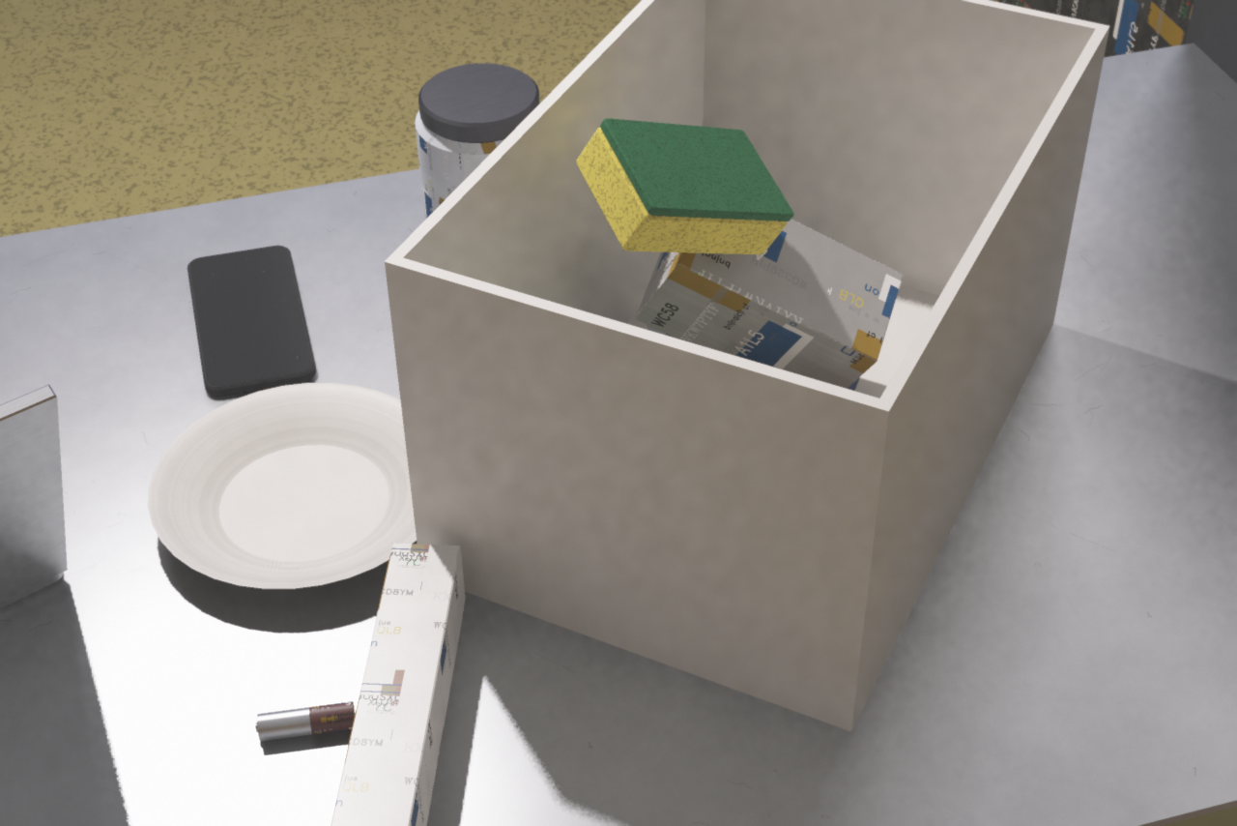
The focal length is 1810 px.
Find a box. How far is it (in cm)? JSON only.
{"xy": [779, 305], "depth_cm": 101.3}
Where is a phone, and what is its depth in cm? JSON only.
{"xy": [249, 321], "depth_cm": 119.4}
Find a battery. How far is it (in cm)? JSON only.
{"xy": [304, 721], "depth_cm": 93.3}
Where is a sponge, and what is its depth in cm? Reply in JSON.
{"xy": [683, 188], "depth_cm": 94.7}
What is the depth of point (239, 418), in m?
1.107
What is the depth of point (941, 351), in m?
0.869
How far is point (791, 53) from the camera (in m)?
1.155
